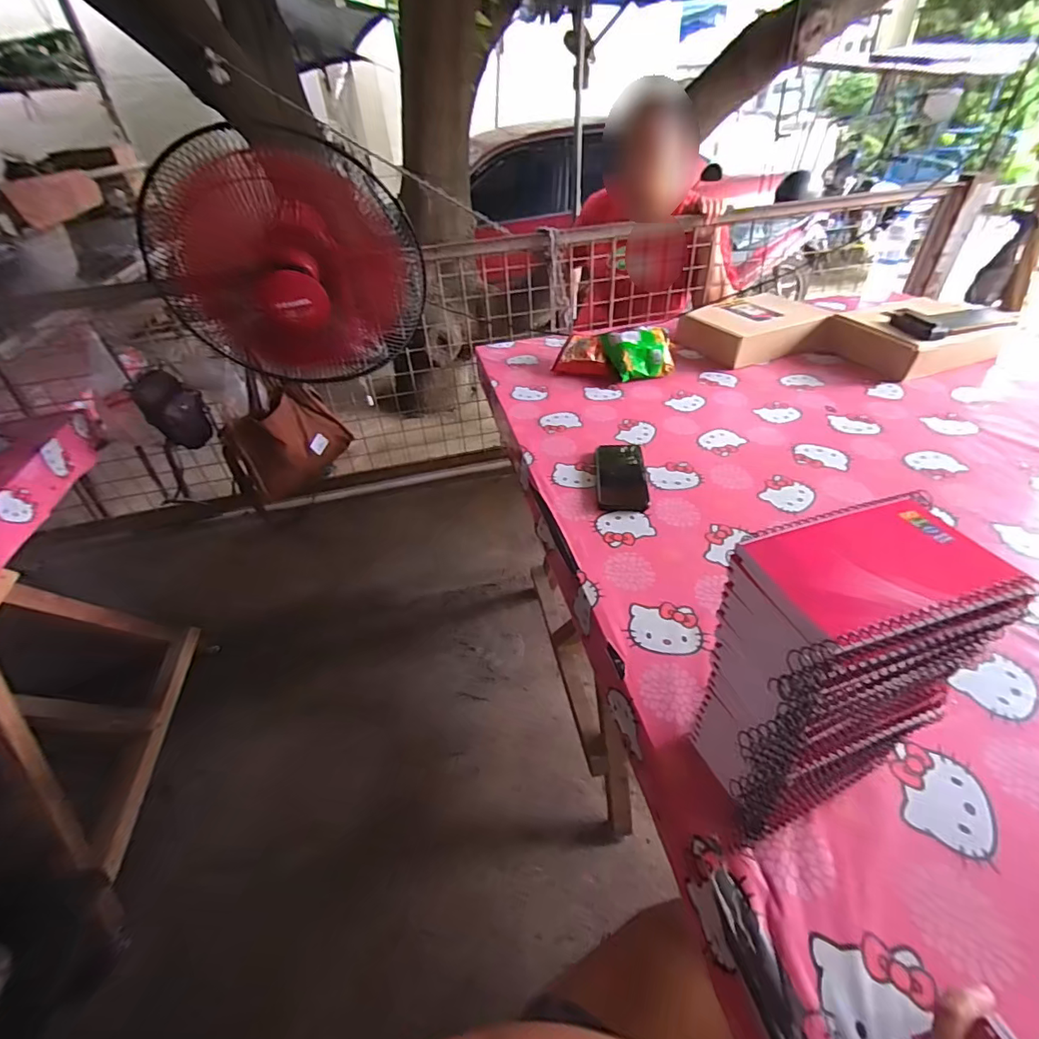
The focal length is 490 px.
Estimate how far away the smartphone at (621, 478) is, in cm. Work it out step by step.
Opposite edges: (621, 445), (621, 511)
Real size across the line of sight ≈ 10.8 cm
Size in the image = 511 - 445 = 66 px
Distance from the camera = focal length * real size / size in the image = 490 * 10.8 / 66 = 80.2 cm
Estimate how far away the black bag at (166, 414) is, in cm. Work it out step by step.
Opposite edges: (138, 374), (208, 442)
Real size across the line of sight ≈ 22.7 cm
Size in the image = sqrt((208 - 138)^2 + (442 - 374)^2) = 98 px
Distance from the camera = focal length * real size / size in the image = 490 * 22.7 / 98 = 113.5 cm
